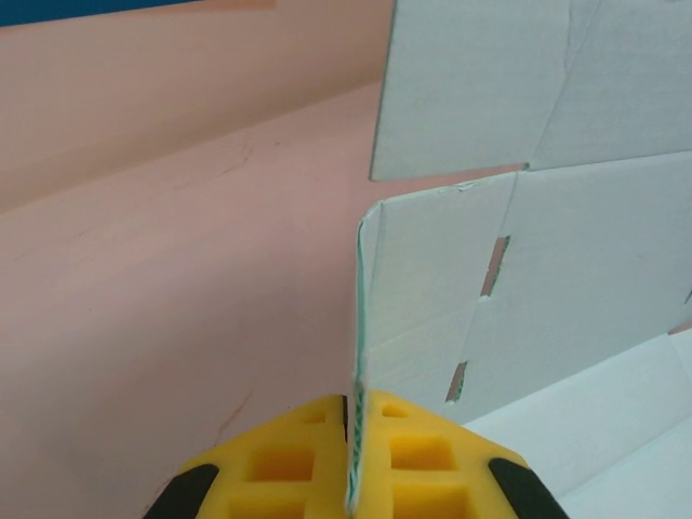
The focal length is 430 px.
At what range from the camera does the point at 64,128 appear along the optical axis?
36.7cm

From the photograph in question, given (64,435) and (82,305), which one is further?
(82,305)

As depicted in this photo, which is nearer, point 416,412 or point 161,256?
point 416,412

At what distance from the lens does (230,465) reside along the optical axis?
2.48 inches

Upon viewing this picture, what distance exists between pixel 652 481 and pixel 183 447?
0.22 meters

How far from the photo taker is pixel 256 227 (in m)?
0.34

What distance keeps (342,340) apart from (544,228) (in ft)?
0.55

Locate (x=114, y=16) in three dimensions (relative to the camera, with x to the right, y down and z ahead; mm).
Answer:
(-198, -206, 358)

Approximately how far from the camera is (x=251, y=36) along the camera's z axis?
1.503 ft

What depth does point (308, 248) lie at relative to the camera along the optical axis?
32.8 centimetres

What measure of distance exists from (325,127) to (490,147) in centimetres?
42.8

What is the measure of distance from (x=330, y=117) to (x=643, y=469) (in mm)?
446

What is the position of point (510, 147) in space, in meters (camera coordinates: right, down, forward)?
(0.035, -0.024, 0.091)

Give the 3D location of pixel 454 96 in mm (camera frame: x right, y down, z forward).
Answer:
(19, -29, 76)

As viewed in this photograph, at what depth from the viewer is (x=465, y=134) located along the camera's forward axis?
8.2 centimetres

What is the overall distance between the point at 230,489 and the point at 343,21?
58.8 cm

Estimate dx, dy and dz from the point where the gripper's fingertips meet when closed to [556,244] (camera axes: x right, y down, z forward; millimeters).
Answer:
(59, -39, 29)

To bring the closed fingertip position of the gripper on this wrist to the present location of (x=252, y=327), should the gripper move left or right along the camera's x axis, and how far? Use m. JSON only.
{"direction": "left", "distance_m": 0.061}

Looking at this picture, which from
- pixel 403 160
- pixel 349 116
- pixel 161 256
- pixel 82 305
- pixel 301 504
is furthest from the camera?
pixel 349 116

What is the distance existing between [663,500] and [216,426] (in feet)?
0.68

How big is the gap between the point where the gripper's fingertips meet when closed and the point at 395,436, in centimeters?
2.3

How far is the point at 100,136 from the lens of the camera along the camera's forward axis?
0.39 metres

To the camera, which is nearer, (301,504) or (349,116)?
(301,504)

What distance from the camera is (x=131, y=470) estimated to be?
200 mm

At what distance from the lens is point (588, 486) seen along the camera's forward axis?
18.3 centimetres

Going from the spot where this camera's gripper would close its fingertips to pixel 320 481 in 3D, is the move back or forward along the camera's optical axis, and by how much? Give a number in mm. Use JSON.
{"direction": "back", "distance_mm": 35}

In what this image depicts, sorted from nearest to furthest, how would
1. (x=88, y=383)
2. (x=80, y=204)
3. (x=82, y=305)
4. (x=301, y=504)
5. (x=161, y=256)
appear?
(x=301, y=504)
(x=88, y=383)
(x=82, y=305)
(x=161, y=256)
(x=80, y=204)
